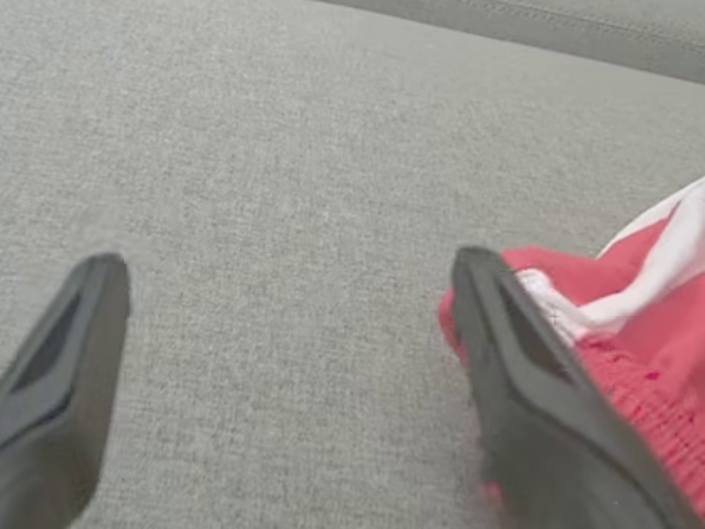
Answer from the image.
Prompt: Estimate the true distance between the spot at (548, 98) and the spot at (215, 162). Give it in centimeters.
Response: Roughly 18.4 cm.

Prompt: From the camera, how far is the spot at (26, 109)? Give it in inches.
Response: Depth: 11.3 in.

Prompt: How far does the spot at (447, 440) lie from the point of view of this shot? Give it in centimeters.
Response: Somewhere near 22.4 cm.

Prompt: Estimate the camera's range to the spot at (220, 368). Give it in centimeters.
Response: 22.2 cm.

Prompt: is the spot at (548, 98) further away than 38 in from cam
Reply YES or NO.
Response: NO

